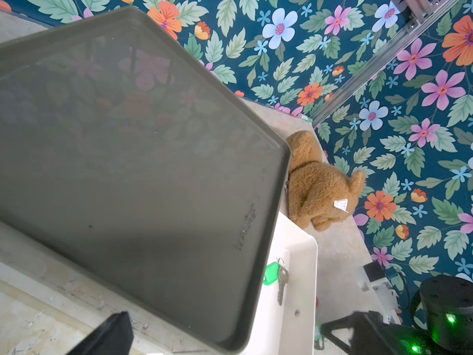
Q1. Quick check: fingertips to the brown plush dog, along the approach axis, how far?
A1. 0.365 meters or so.

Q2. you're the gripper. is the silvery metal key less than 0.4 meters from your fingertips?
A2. Yes.

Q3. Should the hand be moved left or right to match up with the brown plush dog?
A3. Looks like right.

